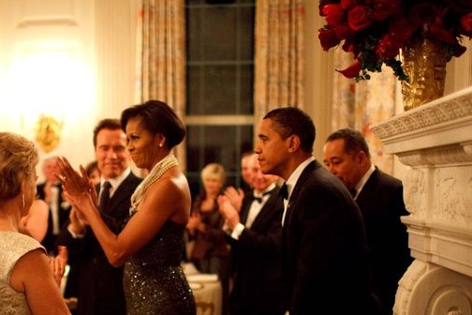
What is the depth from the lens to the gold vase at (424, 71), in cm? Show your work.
Opposite edges: (424, 40), (423, 104)
True size across the line of sight ≈ 21.8 cm
Size in pixels = √((424 - 423)² + (104 - 40)²) = 64 px
Focal length ≈ 770 px
Distance = focal length × true size / size in pixels = 770 × 21.8 / 64 = 262.3 cm
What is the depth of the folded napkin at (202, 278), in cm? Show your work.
Opposite edges: (186, 277), (218, 277)
True size across the line of sight ≈ 25.7 cm
Size in pixels = 218 - 186 = 32 px
Distance = focal length × true size / size in pixels = 770 × 25.7 / 32 = 618.4 cm
